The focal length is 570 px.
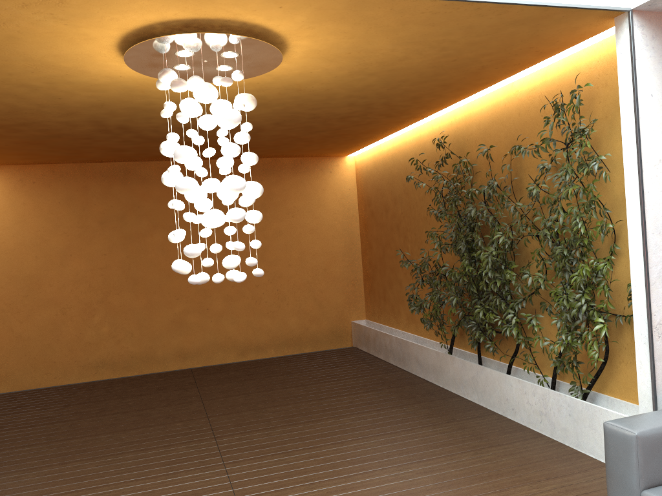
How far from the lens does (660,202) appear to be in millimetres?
3605

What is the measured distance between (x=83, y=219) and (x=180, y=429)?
376 cm

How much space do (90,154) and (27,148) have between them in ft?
2.71

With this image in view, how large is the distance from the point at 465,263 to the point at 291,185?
4.14m

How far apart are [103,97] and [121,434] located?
122 inches

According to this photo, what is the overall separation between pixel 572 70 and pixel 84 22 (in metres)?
3.44

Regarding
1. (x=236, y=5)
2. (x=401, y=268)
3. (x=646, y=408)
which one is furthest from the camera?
(x=401, y=268)

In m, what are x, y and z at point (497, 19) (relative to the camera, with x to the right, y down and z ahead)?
(1.03, -1.41, 3.53)

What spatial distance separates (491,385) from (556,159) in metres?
2.14

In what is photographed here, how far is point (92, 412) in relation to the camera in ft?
20.6

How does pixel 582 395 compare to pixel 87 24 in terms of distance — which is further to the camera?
pixel 582 395

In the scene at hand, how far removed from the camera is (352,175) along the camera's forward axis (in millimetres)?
9047

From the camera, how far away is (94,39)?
3.40 m

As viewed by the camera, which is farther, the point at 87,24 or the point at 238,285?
the point at 238,285

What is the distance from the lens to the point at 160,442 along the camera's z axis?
5.12m

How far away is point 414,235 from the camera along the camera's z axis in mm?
7215

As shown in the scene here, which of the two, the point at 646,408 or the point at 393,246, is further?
the point at 393,246

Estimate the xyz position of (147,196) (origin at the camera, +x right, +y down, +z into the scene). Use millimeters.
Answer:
(-2597, -738, 8125)

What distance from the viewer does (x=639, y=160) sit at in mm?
3545

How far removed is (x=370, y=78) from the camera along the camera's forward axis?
4.66 metres

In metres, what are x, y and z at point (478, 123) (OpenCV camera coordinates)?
(1.46, -1.24, 5.67)

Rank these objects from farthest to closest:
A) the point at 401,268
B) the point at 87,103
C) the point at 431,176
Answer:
the point at 401,268 → the point at 431,176 → the point at 87,103

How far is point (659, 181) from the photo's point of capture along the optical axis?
3.60 m
